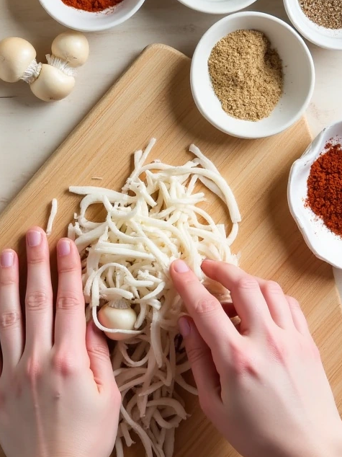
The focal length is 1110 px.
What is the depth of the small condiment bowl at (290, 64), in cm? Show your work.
Endpoints: (252, 11), (252, 138)
Real size ≈ 8.9 cm
Size in the image = 138 − 11 = 127 px
Depth = focal length × real size ÷ size in the image = 1110 × 8.9 ÷ 127 = 77.8 cm
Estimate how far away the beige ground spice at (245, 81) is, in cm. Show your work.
Endpoints: (247, 29), (247, 121)
Real size ≈ 6.5 cm
Size in the image = 121 − 29 = 92 px
Depth = focal length × real size ÷ size in the image = 1110 × 6.5 ÷ 92 = 78.4 cm
